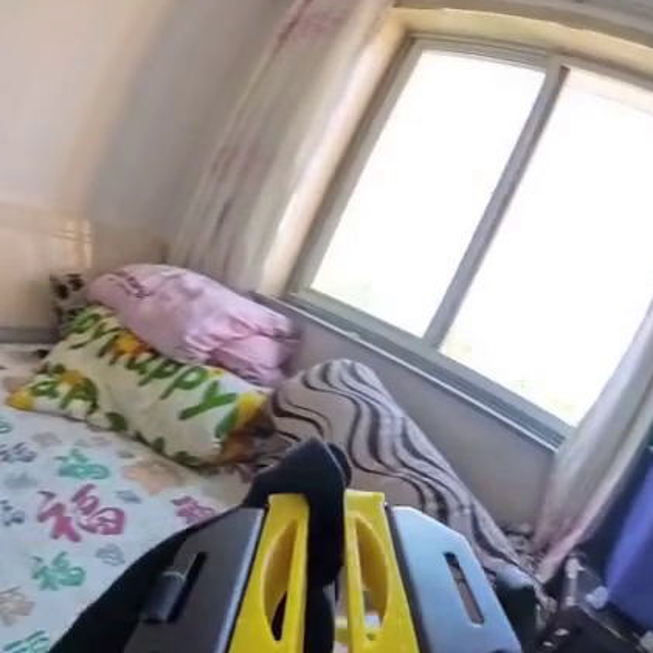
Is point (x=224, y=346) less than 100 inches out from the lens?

Yes

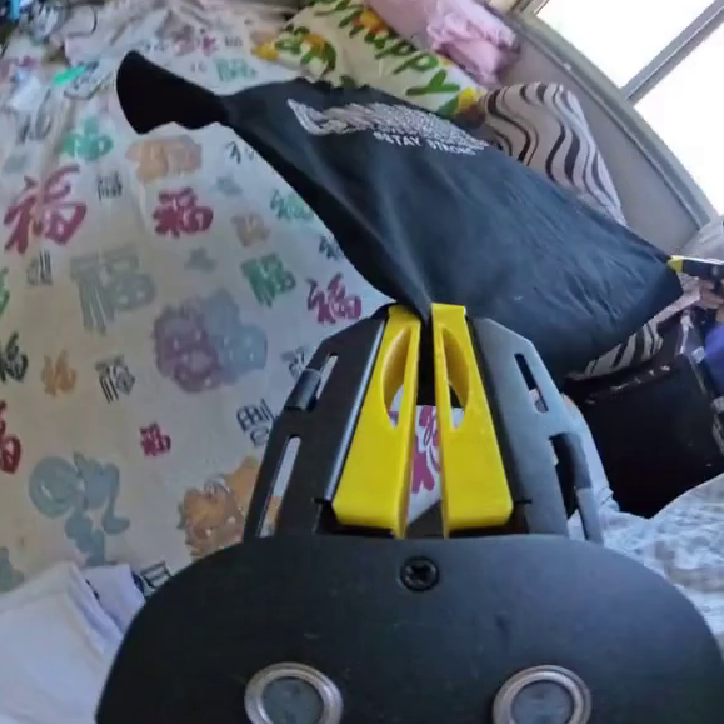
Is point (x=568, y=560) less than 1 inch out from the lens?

No

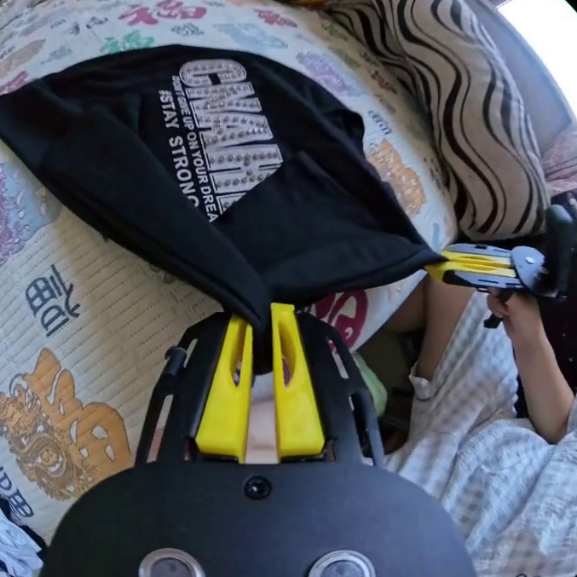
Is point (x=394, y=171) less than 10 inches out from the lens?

No

